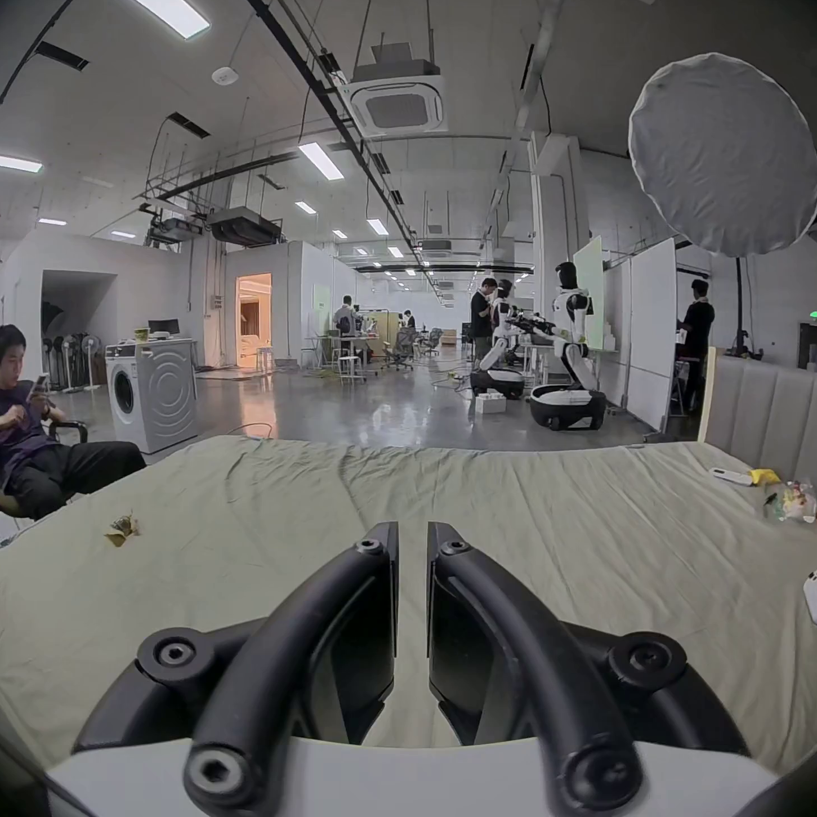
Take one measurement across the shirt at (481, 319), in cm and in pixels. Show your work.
Real span ≈ 65.9 cm
Edge pixels: (481, 292), (481, 336)
Span in pixels = 336 - 292 = 44 px
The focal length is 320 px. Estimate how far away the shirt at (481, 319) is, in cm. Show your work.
Depth = focal length * real span / span in pixels = 320 * 65.9 / 44 = 479.3 cm
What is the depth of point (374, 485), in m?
0.789
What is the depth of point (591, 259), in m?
3.548
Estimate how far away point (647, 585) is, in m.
0.364
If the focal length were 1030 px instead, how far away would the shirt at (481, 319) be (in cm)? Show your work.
Depth = focal length * real span / span in pixels = 1030 * 65.9 / 44 = 1542.7 cm
